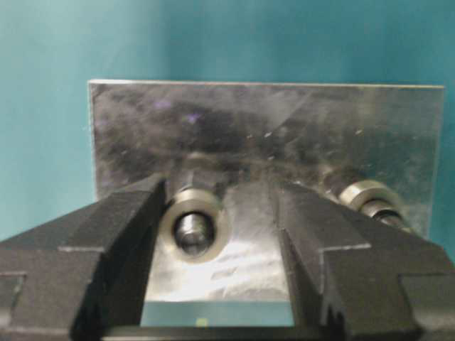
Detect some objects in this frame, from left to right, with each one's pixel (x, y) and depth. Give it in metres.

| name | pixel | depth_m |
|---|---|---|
| metal cylindrical part | [194, 233] | 0.150 |
| shiny metal plate | [229, 138] | 0.197 |
| metal cylindrical part | [356, 195] | 0.180 |

